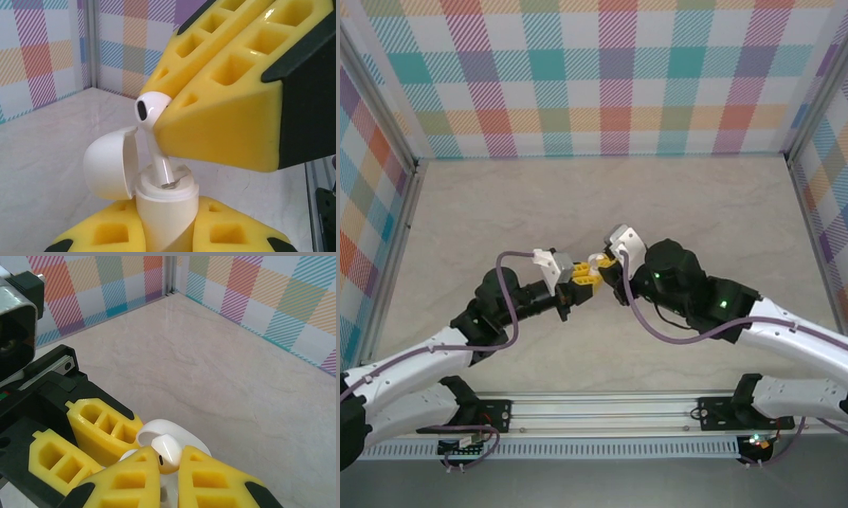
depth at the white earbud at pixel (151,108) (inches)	2.8
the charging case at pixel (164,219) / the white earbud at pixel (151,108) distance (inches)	1.3
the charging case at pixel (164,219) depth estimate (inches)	2.6
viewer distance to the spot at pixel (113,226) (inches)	2.7
